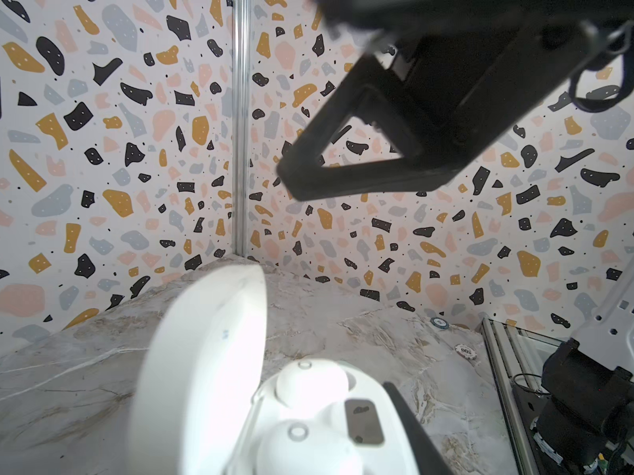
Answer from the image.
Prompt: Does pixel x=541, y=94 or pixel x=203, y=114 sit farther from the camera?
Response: pixel x=203, y=114

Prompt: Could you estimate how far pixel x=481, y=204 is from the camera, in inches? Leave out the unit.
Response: 24.0

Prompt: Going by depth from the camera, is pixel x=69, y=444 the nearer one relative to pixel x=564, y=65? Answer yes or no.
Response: no

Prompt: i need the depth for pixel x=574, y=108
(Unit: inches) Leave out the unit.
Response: 20.2

